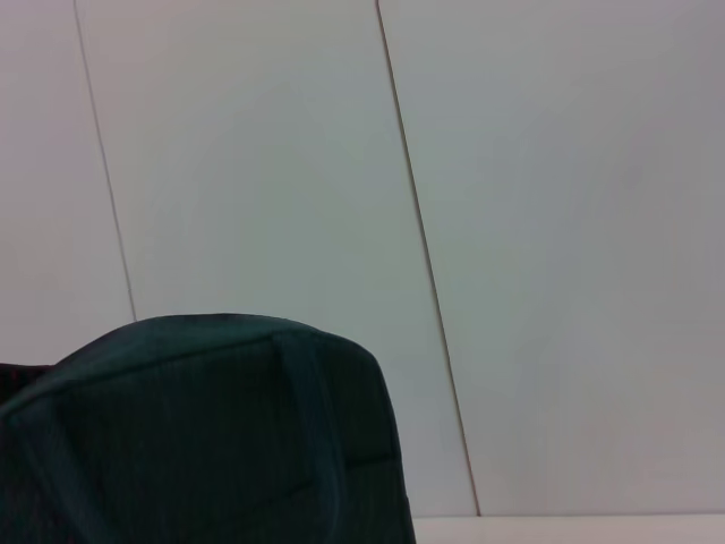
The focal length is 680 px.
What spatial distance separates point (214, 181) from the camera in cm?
68.4

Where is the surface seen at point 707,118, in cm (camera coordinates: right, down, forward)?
(22.9, -10.6, 47.1)

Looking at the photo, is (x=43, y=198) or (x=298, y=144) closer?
(x=298, y=144)

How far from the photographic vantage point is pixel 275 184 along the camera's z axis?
651mm

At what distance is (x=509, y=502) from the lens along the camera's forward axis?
1.871ft

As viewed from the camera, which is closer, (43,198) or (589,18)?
(589,18)

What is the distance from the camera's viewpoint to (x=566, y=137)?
0.516 meters

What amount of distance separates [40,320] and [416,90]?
0.537 metres

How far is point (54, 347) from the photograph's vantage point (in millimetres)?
810

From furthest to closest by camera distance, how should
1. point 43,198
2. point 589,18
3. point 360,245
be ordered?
point 43,198, point 360,245, point 589,18

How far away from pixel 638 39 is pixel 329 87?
258 mm

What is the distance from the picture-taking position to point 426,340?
1.941ft

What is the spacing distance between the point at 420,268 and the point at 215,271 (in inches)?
8.91

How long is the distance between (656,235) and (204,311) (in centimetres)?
43.6

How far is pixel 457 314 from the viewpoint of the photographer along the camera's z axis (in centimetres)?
57.3

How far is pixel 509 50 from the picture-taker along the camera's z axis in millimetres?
530

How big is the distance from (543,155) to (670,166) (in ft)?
0.292

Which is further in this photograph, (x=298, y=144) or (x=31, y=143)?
(x=31, y=143)

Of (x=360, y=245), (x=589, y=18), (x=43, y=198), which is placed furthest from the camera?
(x=43, y=198)

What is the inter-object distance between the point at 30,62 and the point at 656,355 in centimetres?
72.9

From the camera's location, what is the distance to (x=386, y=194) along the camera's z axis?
59.7 cm

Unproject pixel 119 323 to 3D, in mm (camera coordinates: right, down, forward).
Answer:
(-276, 54, 760)

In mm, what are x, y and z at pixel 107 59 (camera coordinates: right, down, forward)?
(-280, -229, 736)
